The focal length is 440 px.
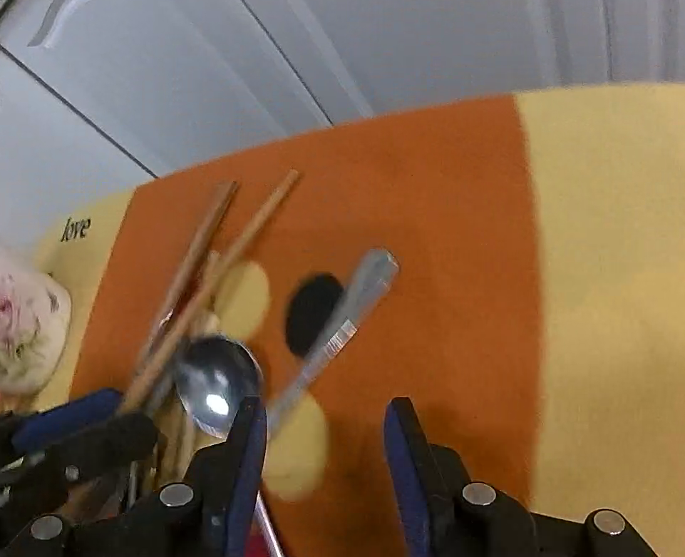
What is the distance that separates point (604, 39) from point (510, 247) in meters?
0.49

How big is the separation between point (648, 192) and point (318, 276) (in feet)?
0.46

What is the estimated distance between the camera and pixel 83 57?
0.58m

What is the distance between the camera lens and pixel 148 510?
6.5 cm

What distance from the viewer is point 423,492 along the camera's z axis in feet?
0.25

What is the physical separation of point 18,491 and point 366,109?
26.14 inches

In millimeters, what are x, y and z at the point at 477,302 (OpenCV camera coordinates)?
(48, 8, 149)

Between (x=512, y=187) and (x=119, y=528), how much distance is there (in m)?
0.17

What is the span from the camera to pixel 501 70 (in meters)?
0.53

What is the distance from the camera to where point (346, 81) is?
23.98 inches

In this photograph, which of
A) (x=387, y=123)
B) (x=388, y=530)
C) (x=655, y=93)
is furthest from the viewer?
(x=387, y=123)

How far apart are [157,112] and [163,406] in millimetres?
694

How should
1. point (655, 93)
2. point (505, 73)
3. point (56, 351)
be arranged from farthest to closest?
point (505, 73) > point (56, 351) > point (655, 93)

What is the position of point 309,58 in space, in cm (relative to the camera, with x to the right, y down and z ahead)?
(-4.3, -31.7, 57.6)

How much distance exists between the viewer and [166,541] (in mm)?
58

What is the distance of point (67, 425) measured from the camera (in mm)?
165

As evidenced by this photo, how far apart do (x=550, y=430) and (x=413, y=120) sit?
15.1cm

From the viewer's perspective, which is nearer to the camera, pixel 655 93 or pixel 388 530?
pixel 388 530

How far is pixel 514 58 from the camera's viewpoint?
50.5 cm

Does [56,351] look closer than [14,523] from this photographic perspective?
No

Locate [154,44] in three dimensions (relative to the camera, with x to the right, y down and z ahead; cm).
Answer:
(-28.3, -36.6, 56.5)

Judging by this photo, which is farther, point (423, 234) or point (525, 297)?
point (423, 234)

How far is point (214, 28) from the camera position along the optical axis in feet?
1.75
